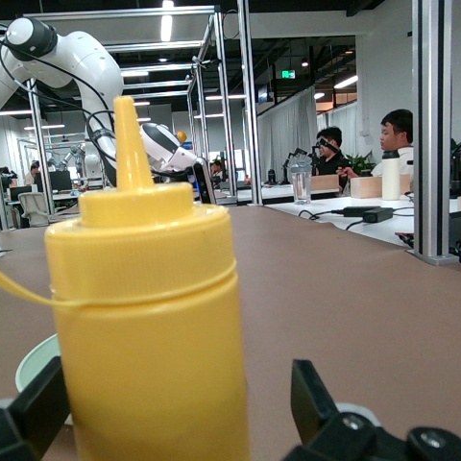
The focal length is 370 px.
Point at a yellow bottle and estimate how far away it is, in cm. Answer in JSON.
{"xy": [152, 354], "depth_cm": 10.2}
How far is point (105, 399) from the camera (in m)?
0.11
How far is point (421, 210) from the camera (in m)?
0.61
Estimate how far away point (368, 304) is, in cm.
45.6
